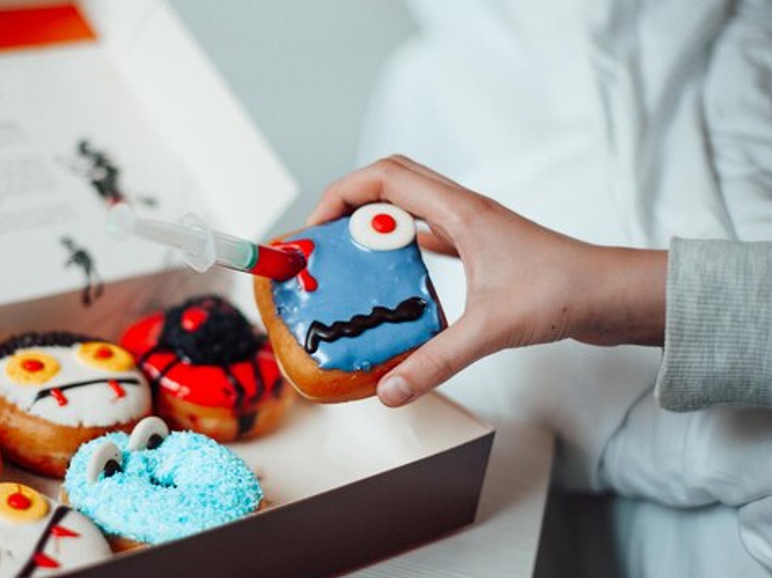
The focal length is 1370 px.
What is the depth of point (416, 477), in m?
0.60
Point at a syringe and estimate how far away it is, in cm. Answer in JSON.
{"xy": [207, 245], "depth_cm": 59.8}
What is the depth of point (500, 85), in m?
0.92
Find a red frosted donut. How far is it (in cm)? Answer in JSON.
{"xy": [209, 370], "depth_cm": 68.6}
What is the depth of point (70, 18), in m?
0.82
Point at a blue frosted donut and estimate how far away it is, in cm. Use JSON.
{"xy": [160, 484], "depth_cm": 60.6}
